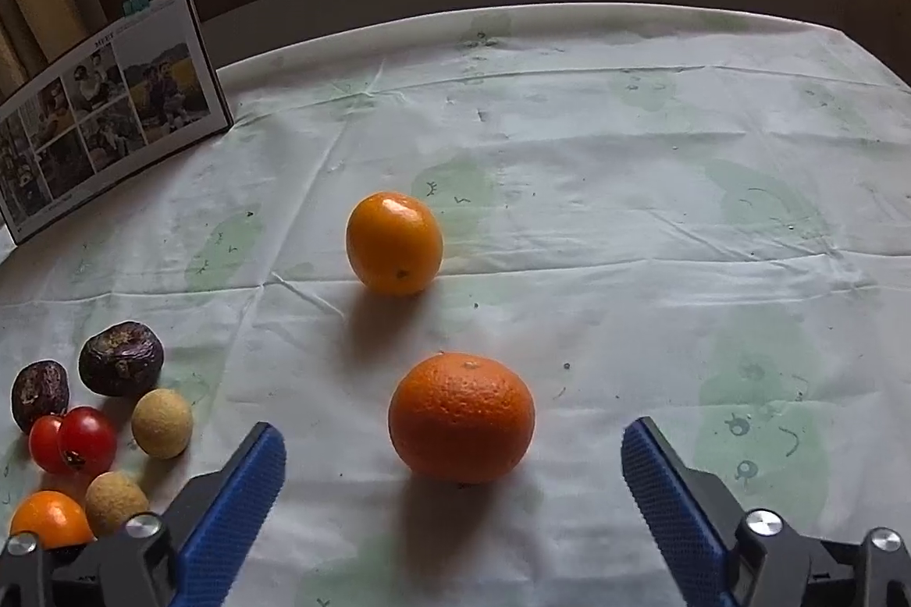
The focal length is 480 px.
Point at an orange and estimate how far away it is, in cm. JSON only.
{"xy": [459, 412], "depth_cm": 11.4}
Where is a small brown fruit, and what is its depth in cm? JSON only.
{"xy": [165, 415], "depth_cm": 14.8}
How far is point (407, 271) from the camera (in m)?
0.171
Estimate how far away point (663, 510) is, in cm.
8.5
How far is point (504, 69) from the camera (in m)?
0.315
